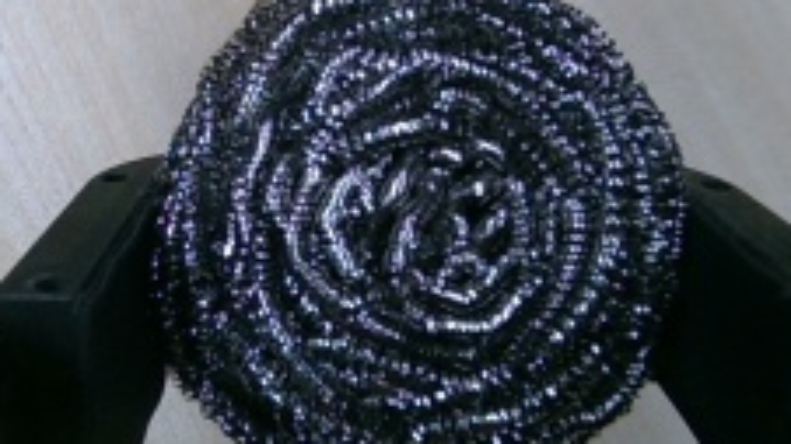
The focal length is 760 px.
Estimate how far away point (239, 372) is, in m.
0.068
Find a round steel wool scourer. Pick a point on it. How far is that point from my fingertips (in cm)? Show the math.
Where the fingertips would meet: at (387, 208), depth ~ 11.2 cm
Round steel wool scourer: at (425, 211), depth ~ 6.3 cm
Ahead = object depth - fingertip depth = 6.3 - 11.2 = -4.9 cm
Right of the fingertips ~ -0.1 cm
Down from the fingertips ~ -0.3 cm
Distance = sqrt(ahead**2 + right**2 + down**2) = sqrt((-4.9)**2 + (-0.1)**2 + (-0.3)**2) = 4.9 cm
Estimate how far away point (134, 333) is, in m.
0.076
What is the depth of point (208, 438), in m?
0.129
